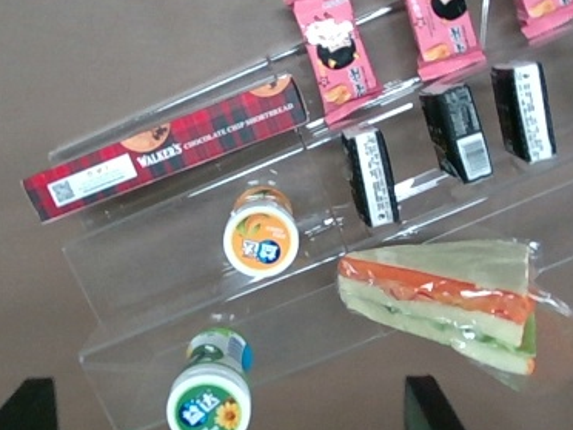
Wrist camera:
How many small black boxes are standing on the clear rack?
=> Three black boxes
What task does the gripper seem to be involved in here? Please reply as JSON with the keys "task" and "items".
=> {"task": "picking or arranging items on a clear display rack", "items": "packaged snacks and small containers"}
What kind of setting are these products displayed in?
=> They are on a clear, tiered plastic display rack against a plain brownish-grey surface.
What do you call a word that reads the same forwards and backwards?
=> A palindrome
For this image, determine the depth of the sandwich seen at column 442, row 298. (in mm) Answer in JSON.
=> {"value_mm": 395}
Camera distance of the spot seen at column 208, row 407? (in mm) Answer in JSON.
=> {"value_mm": 393}
